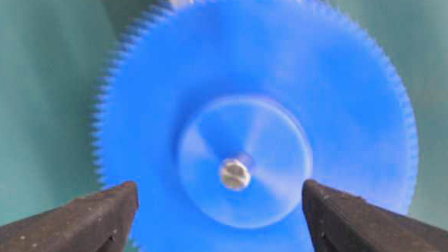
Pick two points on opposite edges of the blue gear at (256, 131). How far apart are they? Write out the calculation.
Real size ≈ 15.3 cm
Endpoints: (134, 242), (366, 34)
Size in pixels = sqrt((366 - 134)^2 + (242 - 34)^2) = 312 px
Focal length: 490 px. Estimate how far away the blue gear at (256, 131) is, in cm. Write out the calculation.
Depth = focal length * real size / size in pixels = 490 * 15.3 / 312 = 24.0 cm
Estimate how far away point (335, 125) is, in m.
0.220
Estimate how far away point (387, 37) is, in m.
0.255
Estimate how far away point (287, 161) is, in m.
0.221
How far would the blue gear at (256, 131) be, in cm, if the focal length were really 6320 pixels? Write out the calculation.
Depth = focal length * real size / size in pixels = 6320 * 15.3 / 312 = 309.9 cm
